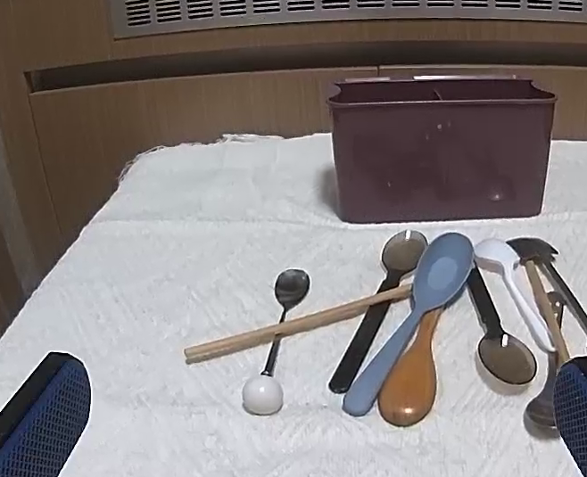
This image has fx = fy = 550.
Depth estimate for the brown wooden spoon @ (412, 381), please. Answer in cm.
Roughly 28.6 cm
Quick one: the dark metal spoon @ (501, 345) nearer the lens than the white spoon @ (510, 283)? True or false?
True
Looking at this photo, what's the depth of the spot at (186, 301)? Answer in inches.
Roughly 15.1 in
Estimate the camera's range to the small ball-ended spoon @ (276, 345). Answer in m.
Roughly 0.332 m
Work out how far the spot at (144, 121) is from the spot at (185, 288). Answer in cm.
Roughly 31.9 cm
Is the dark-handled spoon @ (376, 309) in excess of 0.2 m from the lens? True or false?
True
